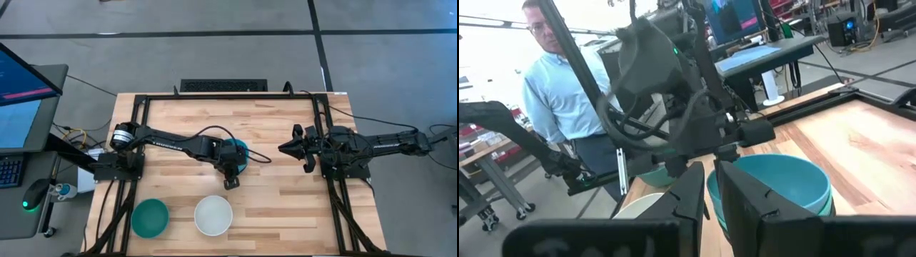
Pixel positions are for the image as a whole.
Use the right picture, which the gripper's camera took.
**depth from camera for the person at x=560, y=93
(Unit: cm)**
about 117.9 cm

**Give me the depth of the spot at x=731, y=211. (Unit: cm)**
about 8.7 cm

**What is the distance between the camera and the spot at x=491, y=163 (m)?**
about 2.813 m

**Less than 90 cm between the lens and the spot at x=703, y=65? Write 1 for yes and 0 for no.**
1

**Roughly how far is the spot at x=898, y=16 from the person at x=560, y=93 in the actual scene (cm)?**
about 473.3 cm

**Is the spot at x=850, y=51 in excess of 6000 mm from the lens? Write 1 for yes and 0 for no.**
0

